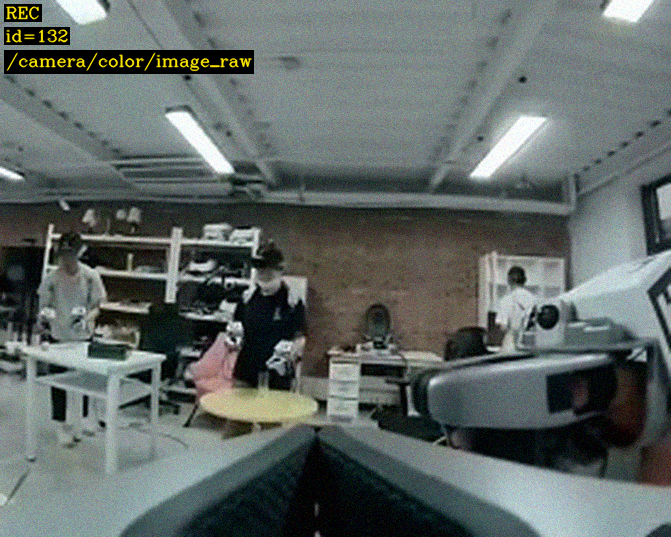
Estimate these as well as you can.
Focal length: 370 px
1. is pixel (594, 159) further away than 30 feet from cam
nope
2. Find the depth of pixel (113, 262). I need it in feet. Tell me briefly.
The estimated depth of pixel (113, 262) from the camera is 14.3 feet.
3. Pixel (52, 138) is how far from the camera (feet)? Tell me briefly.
Measured from the camera, pixel (52, 138) is 11.3 feet away.
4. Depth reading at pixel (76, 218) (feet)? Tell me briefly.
The range from the camera to pixel (76, 218) is 14.4 feet.
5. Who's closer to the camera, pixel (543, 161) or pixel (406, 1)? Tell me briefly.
From the camera's viewpoint, the closer of pixel (543, 161) and pixel (406, 1) is pixel (406, 1).
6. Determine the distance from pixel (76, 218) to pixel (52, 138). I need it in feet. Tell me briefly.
The actual distance between pixel (76, 218) and pixel (52, 138) is close to 4.3 feet.
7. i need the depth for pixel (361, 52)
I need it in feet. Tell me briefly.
Along the camera's viewing axis, pixel (361, 52) is 7.6 feet out.
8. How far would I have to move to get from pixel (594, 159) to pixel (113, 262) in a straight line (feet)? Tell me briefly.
As the crow flies, pixel (594, 159) to pixel (113, 262) is 19.7 feet.
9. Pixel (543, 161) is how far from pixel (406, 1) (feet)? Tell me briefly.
The vector from pixel (406, 1) to pixel (543, 161) has a length of 9.4 feet.
